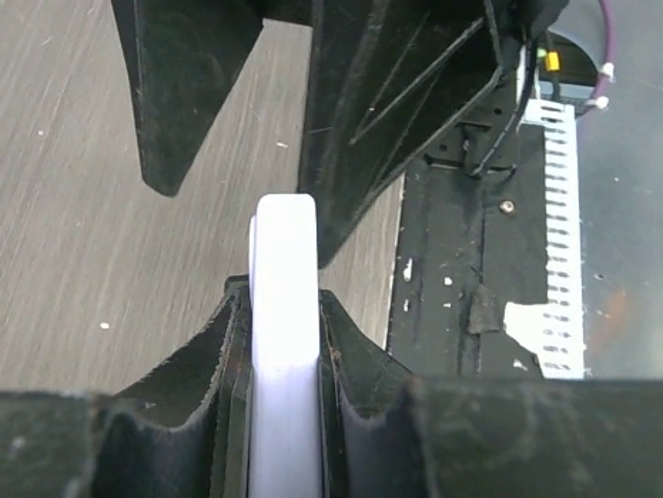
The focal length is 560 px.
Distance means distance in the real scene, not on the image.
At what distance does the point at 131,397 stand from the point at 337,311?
52mm

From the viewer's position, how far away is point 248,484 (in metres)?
0.087

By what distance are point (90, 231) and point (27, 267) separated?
50mm

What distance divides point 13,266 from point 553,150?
0.410 metres

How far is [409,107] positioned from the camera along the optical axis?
0.160 m

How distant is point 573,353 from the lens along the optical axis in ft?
1.242

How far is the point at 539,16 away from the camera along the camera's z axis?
1.132 ft

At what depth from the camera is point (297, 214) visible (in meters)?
0.113

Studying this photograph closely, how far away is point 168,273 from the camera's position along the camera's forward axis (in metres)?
0.388

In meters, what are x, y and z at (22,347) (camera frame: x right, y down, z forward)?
(-0.208, 0.066, 0.364)

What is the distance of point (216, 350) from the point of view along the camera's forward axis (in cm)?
9.5

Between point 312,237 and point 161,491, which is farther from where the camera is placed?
point 312,237

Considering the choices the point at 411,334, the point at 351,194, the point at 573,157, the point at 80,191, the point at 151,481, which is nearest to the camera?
the point at 151,481

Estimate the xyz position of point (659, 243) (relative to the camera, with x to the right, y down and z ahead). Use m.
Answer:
(0.233, -0.004, 0.411)

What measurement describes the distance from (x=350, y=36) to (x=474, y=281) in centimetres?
29.7

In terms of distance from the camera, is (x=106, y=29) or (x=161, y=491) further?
(x=106, y=29)

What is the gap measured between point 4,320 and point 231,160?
0.643 ft

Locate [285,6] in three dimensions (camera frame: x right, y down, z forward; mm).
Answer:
(-16, -84, 190)

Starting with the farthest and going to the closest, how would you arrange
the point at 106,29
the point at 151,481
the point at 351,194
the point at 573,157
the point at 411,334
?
the point at 106,29, the point at 573,157, the point at 411,334, the point at 351,194, the point at 151,481

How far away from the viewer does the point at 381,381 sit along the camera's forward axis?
8.3cm

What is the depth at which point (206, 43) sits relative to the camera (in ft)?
0.613

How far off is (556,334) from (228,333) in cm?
32.8

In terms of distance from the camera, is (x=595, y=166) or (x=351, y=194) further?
(x=595, y=166)
